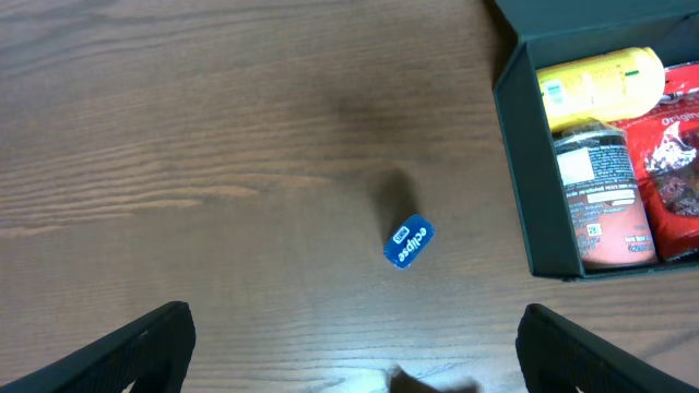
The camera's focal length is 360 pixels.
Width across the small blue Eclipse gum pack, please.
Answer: 0.021 meters
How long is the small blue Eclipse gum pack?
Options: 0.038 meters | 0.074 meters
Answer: 0.038 meters
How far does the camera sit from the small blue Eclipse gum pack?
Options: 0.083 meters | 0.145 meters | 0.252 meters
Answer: 0.252 meters
